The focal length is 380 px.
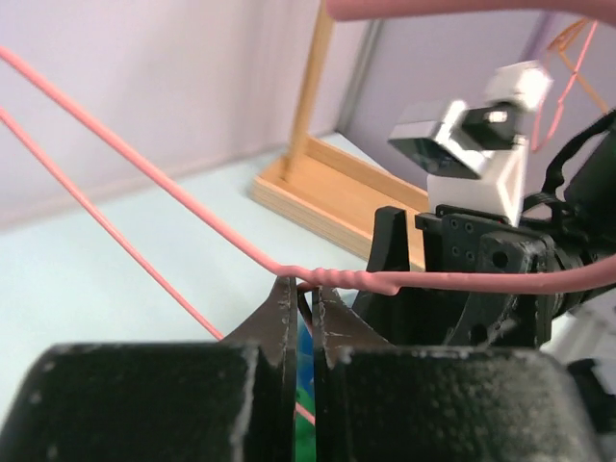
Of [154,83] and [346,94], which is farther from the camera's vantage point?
[346,94]

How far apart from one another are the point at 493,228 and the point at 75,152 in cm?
66.9

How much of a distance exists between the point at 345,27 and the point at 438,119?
0.783m

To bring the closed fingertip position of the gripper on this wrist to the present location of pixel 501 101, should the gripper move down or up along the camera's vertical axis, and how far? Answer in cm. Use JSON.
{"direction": "up", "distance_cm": 8.7}

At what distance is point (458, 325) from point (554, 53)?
0.738 meters

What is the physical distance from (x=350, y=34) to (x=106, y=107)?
1.868 ft

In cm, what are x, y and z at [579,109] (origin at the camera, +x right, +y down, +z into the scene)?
(49.6, -23.0, 68.6)

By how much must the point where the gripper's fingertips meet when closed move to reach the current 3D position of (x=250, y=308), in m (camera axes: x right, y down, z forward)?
(-0.096, 0.103, 0.457)

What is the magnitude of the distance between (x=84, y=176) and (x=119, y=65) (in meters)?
0.208

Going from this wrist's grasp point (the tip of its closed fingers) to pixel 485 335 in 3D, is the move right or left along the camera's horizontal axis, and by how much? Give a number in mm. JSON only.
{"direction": "right", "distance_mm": 82}

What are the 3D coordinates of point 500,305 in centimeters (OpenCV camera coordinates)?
(8.4, 3.2, 16.5)

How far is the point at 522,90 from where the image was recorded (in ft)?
0.623

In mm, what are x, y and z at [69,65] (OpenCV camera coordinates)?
(-351, -244, 540)

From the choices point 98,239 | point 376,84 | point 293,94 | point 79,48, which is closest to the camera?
point 79,48

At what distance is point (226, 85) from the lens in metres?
0.744

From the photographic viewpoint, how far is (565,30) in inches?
25.75

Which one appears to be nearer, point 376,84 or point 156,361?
point 156,361

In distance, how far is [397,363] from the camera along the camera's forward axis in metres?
0.033

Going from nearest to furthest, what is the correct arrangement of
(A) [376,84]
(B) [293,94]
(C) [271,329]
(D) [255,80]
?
1. (C) [271,329]
2. (D) [255,80]
3. (B) [293,94]
4. (A) [376,84]

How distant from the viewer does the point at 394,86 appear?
3.061 feet

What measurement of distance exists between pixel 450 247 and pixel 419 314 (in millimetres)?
53

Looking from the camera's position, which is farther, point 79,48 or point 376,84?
point 376,84

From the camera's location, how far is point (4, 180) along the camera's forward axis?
58.0cm

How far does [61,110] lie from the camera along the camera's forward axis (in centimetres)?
57.0

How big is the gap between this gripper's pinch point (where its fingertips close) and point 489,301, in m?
0.086

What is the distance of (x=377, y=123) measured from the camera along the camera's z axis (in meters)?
1.006

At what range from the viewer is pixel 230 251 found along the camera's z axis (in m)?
0.679
